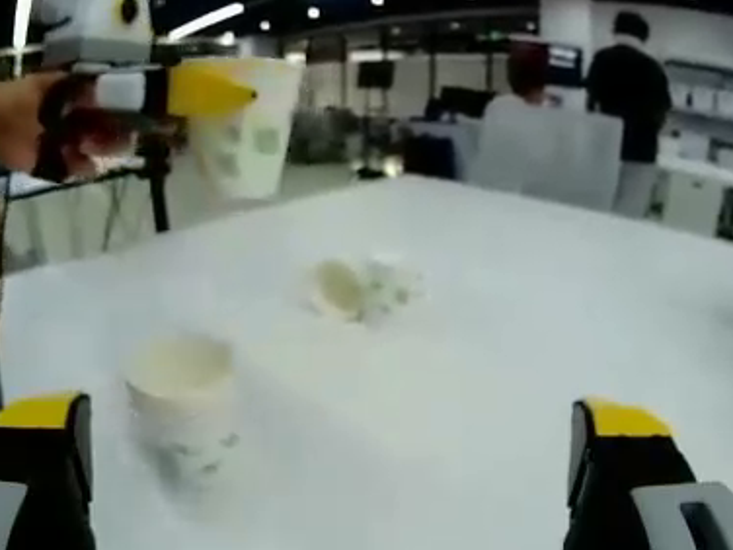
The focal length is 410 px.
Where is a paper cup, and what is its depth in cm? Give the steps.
Pixel: (238, 147)
Edge pixels: (189, 122), (288, 132)
Apparent size = sqrt((288 - 189)^2 + (132 - 122)^2) = 100 px
Real size: about 5.8 cm
Depth = focal length * real size / apparent size = 410 * 5.8 / 100 = 23.8 cm
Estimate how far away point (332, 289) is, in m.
0.480
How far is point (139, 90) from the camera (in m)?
0.211
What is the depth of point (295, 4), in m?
5.275
